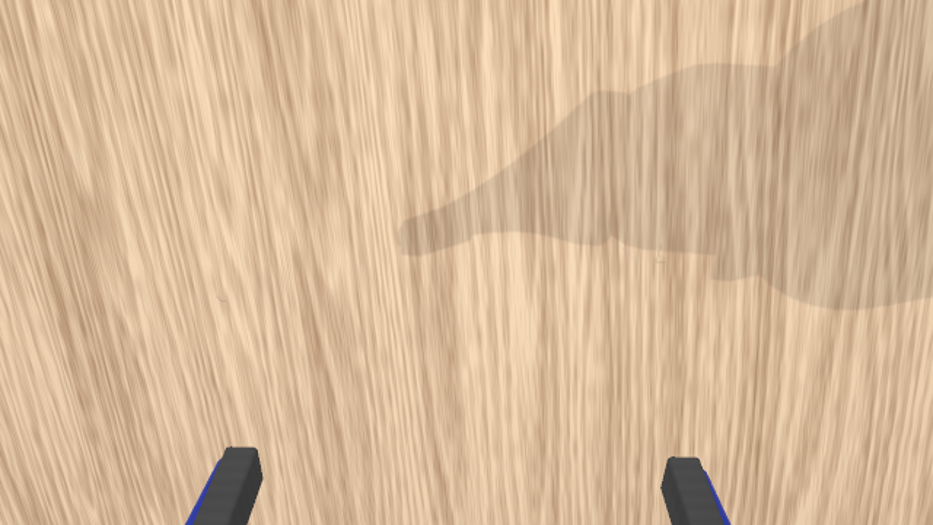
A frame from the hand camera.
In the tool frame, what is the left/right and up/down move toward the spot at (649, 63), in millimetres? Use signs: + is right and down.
(44, -57)
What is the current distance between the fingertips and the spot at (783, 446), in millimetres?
115
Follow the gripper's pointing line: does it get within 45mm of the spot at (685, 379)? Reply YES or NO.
NO.
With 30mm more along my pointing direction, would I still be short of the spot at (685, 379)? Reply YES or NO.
YES.
